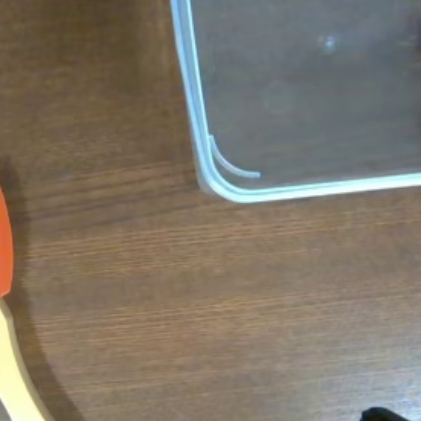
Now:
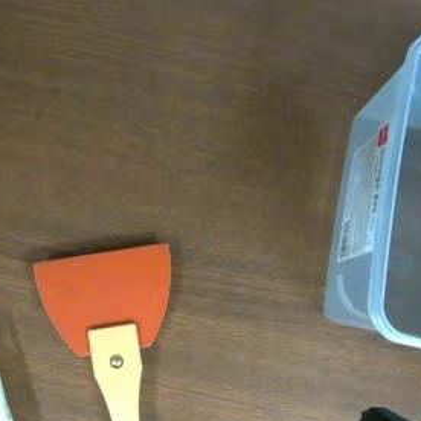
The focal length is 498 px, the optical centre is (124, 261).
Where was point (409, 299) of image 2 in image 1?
[299, 138]
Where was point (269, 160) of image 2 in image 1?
[85, 24]
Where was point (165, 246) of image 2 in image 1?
out of view
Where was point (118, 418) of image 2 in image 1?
out of view
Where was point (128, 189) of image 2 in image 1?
out of view
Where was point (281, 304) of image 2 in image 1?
[150, 193]
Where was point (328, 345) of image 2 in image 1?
[218, 223]
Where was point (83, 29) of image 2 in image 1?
out of view
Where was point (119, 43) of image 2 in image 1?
out of view
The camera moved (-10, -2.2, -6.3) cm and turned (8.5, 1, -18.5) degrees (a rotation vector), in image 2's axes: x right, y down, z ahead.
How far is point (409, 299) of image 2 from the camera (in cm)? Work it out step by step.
Same point in image 1: (299, 138)
Lens distortion: small
Without the rotation = (299, 138) rotated by (-8.5, -1, 18.5) degrees = (304, 272)
Disparity in x = 304 − 409 = -105 px
Pixels from centre = 304 − 124 = 180 px
Depth = (focal length × move right − pixels from centre × move ahead) ÷ disparity = (498 × (-10) − 180 × (-6.3)) ÷ (-105) = (-4980 − (-1134)) ÷ (-105) = -3846 ÷ (-105) = 36.6 cm
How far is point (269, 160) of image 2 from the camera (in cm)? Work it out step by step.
Same point in image 1: (85, 24)
Lens distortion: small
Without the rotation = (85, 24) rotated by (-8.5, -1, 18.5) degrees = (140, 107)
Disparity in x = 140 − 269 = -129 px
Pixels from centre = 140 − 124 = 16 px
Depth = (focal length × move right − pixels from centre × move ahead) ÷ disparity = (498 × (-10) − 16 × (-6.3)) ÷ (-129) = (-4980 − (-100.8)) ÷ (-129) = -4879.2 ÷ (-129) = 37.8 cm
